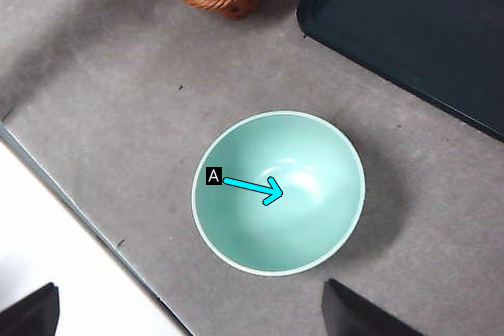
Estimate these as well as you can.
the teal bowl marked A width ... 4.7 inches.
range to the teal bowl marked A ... 14.7 inches.
